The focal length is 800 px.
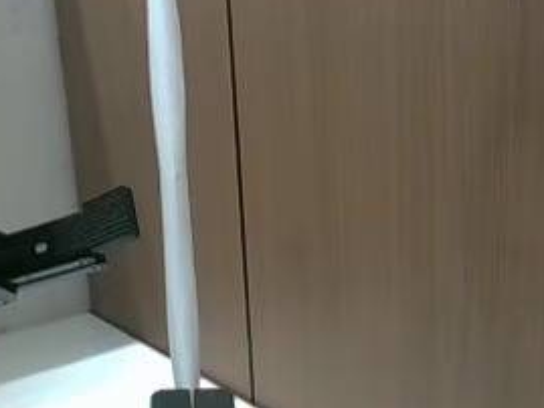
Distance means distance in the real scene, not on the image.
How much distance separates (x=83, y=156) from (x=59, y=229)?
676mm

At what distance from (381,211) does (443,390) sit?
125 millimetres

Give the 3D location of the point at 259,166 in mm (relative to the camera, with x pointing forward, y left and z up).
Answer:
(655, 12, 29)

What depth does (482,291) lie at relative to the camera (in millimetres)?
493

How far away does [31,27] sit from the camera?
0.928 metres

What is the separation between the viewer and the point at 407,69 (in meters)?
0.514

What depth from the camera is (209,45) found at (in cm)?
68.5

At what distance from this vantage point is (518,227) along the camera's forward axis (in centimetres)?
46.6

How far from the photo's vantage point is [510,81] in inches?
17.97

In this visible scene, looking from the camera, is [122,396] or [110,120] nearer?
[122,396]

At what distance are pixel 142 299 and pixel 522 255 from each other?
0.522 m

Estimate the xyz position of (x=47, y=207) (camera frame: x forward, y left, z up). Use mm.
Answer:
(975, 281, -2)

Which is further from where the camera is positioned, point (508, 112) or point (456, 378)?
point (456, 378)

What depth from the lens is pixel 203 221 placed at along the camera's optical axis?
29.31 inches

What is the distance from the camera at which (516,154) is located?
461 millimetres

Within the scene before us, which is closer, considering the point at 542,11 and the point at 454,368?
the point at 542,11

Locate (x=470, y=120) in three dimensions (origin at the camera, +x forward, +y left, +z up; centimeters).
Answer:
(48.2, -11.0, 4.6)

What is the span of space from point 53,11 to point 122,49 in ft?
0.579

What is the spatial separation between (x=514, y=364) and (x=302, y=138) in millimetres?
223

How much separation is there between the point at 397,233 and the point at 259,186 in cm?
15.3

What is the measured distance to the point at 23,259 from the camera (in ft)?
0.978

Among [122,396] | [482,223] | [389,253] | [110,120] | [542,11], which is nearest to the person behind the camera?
[542,11]

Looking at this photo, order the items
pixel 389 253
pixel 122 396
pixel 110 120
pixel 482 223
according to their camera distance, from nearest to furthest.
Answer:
pixel 482 223 < pixel 389 253 < pixel 122 396 < pixel 110 120
